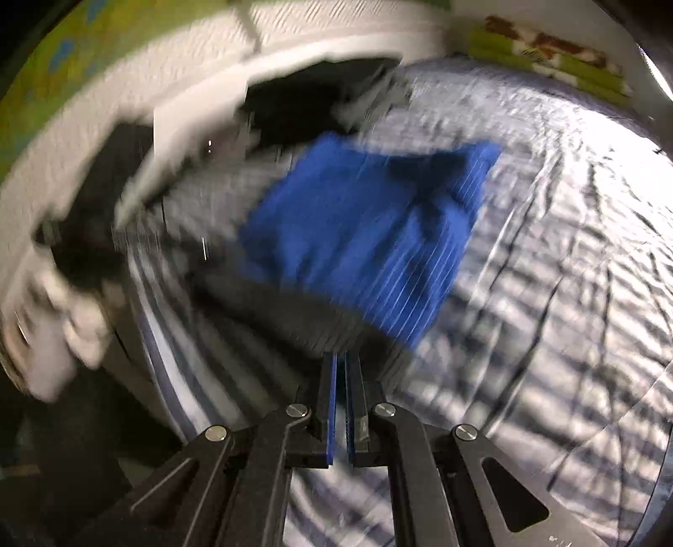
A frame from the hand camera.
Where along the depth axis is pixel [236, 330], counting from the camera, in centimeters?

Somewhere near 16.5 cm.

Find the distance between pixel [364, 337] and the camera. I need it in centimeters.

12.6 cm from the camera.

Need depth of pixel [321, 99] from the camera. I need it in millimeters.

The depth is 269 mm.

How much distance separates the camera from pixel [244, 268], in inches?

I'd estimate 7.5 in.

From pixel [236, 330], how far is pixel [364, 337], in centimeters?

~8.9 cm

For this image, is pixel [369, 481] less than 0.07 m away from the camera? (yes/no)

No.

